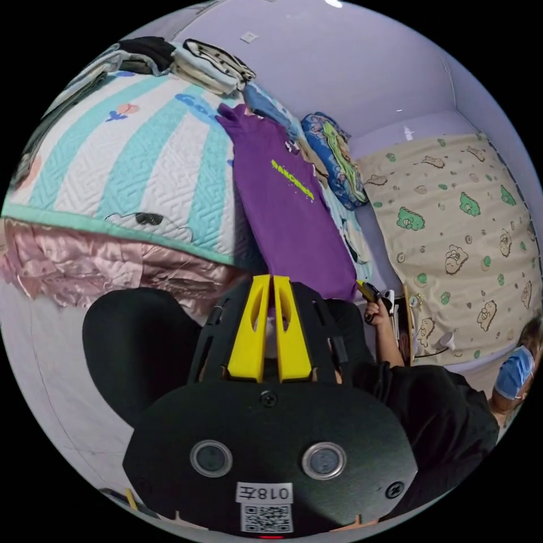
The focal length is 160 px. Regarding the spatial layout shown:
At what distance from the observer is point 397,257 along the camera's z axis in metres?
1.201

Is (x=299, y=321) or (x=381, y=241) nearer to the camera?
(x=299, y=321)

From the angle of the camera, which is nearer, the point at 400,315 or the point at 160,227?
the point at 160,227

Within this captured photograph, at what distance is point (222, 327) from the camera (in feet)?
0.260

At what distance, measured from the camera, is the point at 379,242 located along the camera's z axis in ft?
4.500

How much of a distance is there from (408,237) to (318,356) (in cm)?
165.2

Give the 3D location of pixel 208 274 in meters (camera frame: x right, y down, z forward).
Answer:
(-0.157, -0.004, 0.364)

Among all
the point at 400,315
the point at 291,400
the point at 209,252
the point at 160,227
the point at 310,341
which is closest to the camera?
the point at 291,400

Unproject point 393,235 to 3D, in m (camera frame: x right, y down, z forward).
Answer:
(1.127, -0.380, 1.210)

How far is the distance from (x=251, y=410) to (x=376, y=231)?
70.26 inches

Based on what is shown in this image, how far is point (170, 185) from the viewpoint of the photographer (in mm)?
212

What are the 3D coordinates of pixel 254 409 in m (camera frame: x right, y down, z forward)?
(-0.006, 0.045, 0.043)

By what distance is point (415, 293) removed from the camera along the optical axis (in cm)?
105.2

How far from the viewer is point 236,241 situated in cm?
33.4

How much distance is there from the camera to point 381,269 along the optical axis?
1369 mm

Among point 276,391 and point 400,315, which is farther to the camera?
point 400,315

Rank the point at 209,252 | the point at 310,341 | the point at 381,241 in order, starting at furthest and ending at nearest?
the point at 381,241 → the point at 209,252 → the point at 310,341

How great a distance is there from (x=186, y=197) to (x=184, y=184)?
0.087 feet

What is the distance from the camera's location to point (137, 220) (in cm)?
18.3

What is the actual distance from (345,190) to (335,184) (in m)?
0.144

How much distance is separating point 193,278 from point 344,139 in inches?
88.99

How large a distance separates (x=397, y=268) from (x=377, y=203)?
25.97 inches

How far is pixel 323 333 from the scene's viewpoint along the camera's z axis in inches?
3.05
